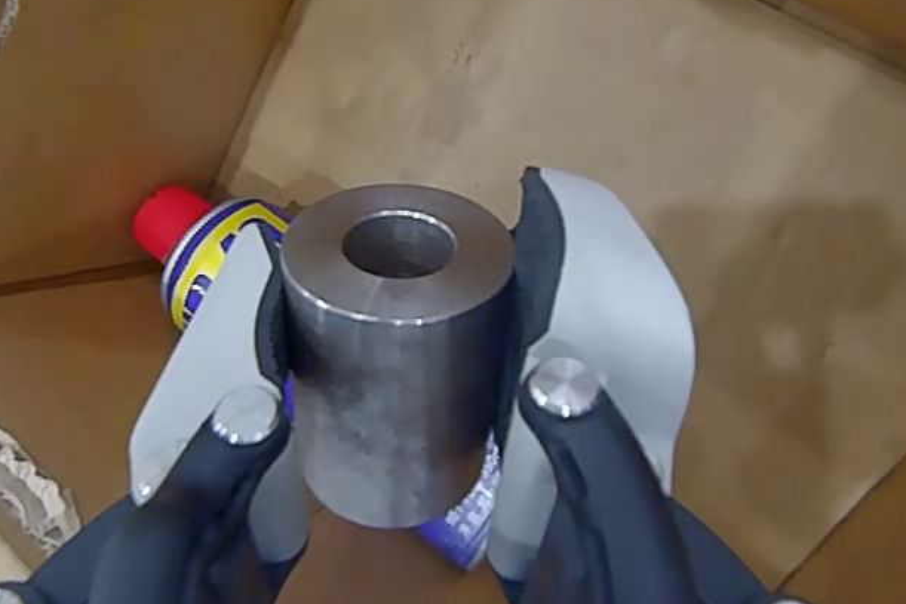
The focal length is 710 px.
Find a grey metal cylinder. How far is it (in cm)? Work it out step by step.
Pixel: (375, 244)
Opposite edges: (396, 186), (396, 527)
Apparent size = 527 - 186 = 341 px
Actual size ≈ 6.0 cm
Depth = focal length × actual size / apparent size = 710 × 6.0 / 341 = 12.5 cm
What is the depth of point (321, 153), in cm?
31.1
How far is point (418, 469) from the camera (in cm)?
11.9
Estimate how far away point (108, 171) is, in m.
0.277
